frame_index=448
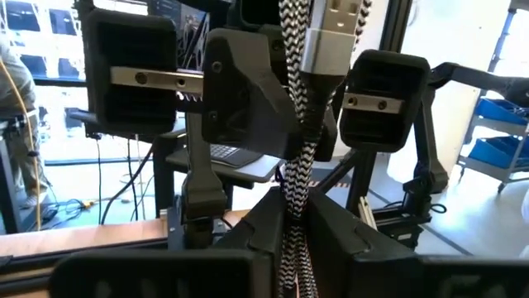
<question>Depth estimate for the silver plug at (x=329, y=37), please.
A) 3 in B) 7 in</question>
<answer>A) 3 in</answer>
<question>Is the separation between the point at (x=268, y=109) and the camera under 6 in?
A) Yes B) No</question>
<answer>A) Yes</answer>
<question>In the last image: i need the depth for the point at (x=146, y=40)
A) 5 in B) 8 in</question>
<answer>A) 5 in</answer>
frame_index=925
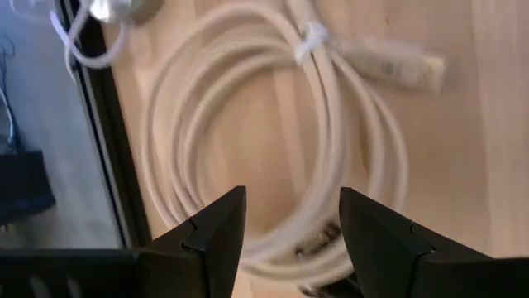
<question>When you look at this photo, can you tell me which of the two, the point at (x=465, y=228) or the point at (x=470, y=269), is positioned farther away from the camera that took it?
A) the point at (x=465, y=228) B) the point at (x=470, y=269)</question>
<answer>A) the point at (x=465, y=228)</answer>
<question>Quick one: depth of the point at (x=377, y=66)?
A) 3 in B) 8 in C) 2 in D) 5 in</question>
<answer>D) 5 in</answer>
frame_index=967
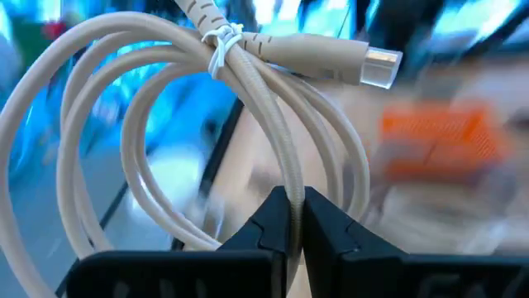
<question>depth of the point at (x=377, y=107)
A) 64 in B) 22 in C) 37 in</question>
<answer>B) 22 in</answer>
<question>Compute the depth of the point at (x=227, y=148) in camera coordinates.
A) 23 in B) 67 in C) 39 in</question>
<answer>A) 23 in</answer>
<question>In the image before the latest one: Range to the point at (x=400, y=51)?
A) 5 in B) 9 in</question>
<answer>A) 5 in</answer>
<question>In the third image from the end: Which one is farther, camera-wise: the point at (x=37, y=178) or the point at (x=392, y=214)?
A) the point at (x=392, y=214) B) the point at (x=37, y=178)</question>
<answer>B) the point at (x=37, y=178)</answer>
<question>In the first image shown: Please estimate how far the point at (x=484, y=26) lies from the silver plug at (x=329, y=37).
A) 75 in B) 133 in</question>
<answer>B) 133 in</answer>
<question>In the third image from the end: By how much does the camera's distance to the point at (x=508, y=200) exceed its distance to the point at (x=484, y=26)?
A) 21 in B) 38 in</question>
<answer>A) 21 in</answer>
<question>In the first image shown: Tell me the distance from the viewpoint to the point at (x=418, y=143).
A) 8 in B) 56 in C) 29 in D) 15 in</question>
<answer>C) 29 in</answer>
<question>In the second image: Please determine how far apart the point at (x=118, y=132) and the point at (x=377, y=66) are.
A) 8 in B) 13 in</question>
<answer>A) 8 in</answer>
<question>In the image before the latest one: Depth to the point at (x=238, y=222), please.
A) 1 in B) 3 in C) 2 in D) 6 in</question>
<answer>B) 3 in</answer>
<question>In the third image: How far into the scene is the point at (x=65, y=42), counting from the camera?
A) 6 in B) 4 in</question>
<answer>B) 4 in</answer>
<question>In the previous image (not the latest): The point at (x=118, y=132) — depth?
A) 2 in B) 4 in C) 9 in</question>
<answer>C) 9 in</answer>
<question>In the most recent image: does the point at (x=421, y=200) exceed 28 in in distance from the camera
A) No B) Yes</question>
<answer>A) No</answer>
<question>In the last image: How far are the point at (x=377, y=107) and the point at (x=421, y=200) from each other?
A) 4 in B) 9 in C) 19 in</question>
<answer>B) 9 in</answer>
